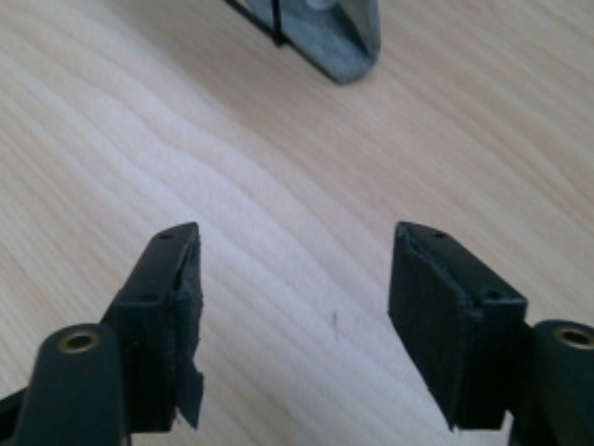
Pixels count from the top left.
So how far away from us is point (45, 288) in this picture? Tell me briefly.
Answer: Maybe 0.144 m.
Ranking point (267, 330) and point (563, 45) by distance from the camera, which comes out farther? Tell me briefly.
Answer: Looks like point (563, 45).
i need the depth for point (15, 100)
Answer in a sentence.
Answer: Point (15, 100) sits about 0.174 m away.
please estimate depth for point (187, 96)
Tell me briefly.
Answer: Maybe 0.193 m.
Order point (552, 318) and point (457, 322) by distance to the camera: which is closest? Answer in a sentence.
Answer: Pretty sure it's point (457, 322).
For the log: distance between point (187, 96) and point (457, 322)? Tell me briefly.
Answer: 0.155 m or so.
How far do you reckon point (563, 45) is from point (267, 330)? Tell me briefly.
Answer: ~0.235 m
